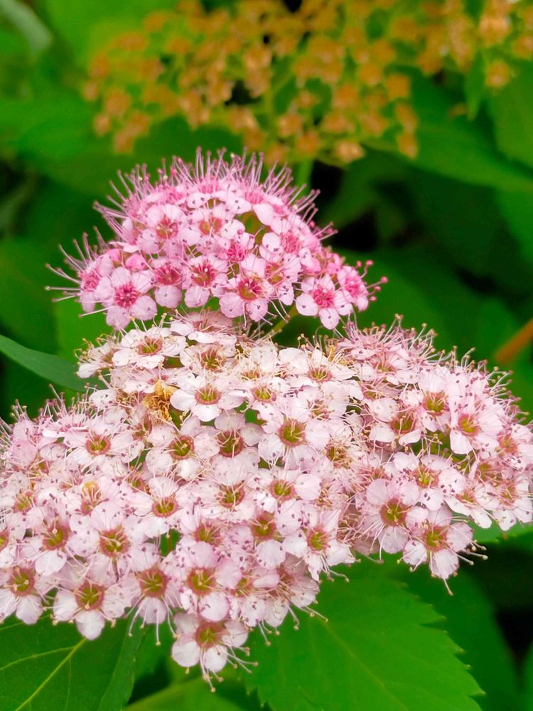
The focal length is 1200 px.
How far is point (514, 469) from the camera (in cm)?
14.3
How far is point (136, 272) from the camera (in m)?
0.147
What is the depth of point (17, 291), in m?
0.198
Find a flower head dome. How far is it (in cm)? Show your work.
Position in the image: (217, 249)
Opposite edges: (69, 257), (367, 263)
Apparent span = √((367 - 69)² + (263 - 257)²) = 298 px
True span ≈ 3.7 cm
Depth = focal length × true span / apparent span = 1200 × 3.7 / 298 = 14.9 cm
